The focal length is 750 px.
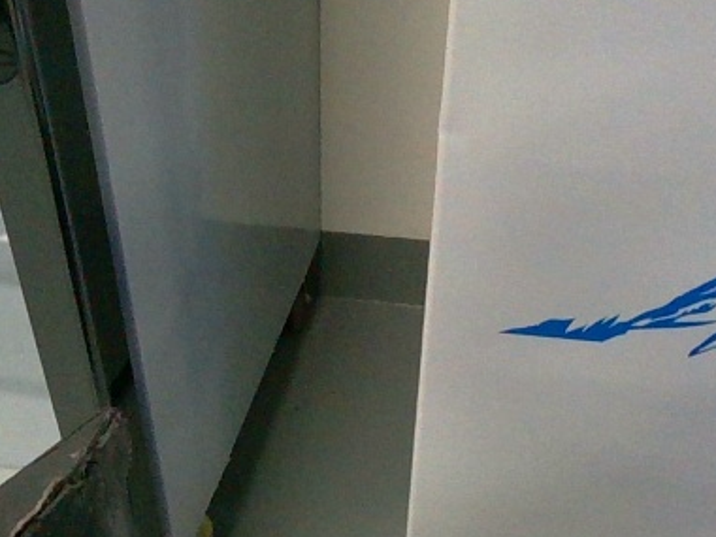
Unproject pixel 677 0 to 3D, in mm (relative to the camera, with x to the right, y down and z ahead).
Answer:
(101, -85, 238)

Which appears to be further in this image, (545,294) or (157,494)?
(157,494)

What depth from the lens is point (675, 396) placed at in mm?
328

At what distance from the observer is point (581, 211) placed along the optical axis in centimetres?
28.6

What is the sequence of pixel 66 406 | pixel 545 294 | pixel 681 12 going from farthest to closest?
pixel 66 406 → pixel 545 294 → pixel 681 12

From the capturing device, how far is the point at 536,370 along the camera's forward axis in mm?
333

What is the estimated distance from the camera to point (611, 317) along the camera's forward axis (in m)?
0.31

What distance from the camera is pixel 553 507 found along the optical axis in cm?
37.6

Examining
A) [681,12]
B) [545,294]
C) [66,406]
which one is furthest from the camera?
[66,406]

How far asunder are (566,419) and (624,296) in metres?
0.07

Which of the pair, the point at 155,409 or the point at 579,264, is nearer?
the point at 579,264

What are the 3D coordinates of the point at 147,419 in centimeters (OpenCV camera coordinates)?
(-13.7, 9.9, 48.9)

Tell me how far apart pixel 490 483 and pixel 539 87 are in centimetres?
20.5

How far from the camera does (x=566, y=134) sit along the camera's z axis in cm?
27.0

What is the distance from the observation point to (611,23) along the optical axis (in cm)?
24.5

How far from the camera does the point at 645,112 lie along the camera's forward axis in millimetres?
260

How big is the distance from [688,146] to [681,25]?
4.3cm

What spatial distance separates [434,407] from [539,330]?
0.217 feet

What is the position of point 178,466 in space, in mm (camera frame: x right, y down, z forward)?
(-136, 150, 565)

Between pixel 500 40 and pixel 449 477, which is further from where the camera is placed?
pixel 449 477

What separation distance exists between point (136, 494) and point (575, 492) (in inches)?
11.78

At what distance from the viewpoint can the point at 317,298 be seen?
1086 millimetres

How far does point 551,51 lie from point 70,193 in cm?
23.9
